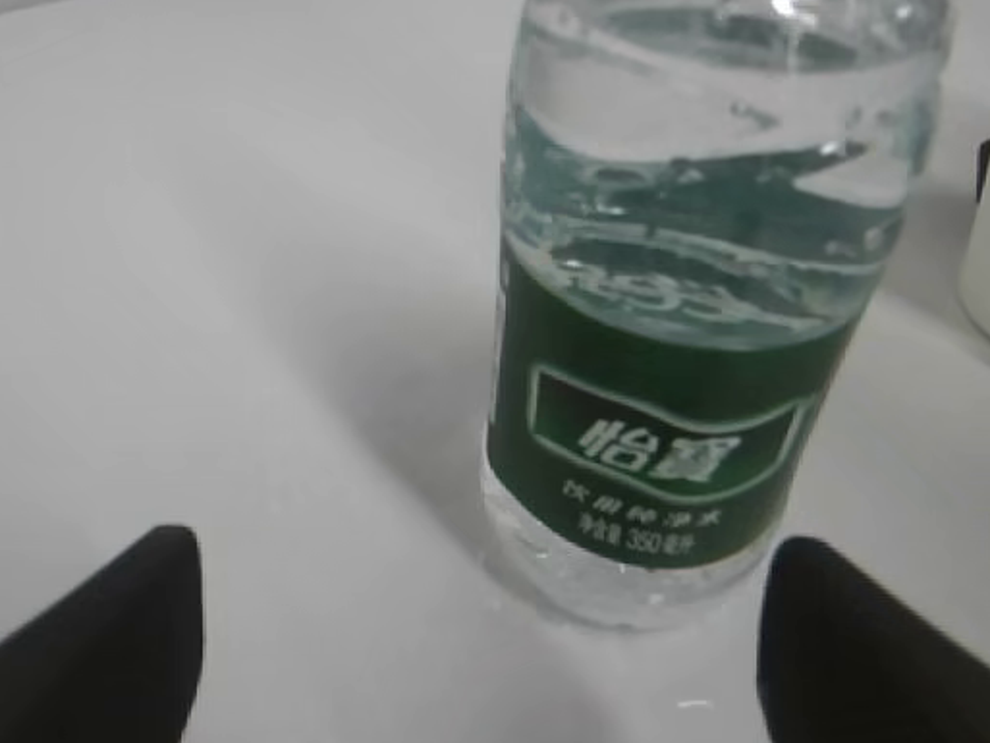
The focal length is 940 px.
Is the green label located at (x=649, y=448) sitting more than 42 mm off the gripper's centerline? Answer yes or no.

no

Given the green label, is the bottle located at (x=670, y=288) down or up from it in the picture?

up

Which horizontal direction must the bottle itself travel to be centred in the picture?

left

